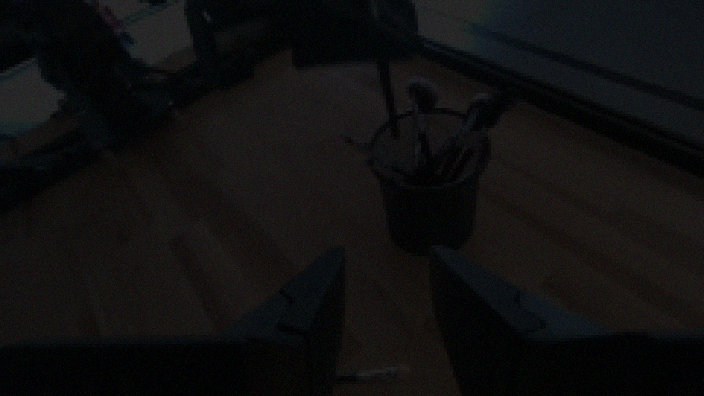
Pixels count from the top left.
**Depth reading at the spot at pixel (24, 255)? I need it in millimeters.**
410

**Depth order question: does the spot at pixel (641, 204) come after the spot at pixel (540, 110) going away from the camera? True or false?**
False

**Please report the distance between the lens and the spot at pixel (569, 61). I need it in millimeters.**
1828

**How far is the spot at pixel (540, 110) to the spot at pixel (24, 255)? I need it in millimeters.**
612

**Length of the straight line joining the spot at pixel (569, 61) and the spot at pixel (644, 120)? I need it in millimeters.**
1805

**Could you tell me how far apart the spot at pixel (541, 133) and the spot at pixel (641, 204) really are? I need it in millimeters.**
114

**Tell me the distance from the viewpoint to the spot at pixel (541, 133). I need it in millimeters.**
380

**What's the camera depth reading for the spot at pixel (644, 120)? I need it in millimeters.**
344

